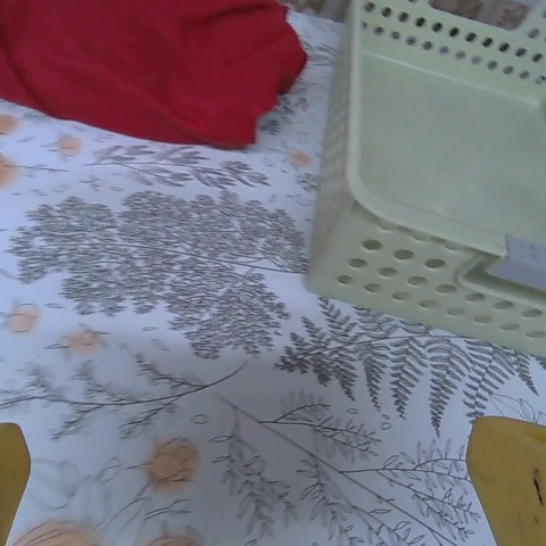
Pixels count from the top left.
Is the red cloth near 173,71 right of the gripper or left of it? left
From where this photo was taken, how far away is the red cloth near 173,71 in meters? 0.268
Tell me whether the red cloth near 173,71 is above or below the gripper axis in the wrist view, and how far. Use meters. up by 0.069
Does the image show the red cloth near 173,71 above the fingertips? yes
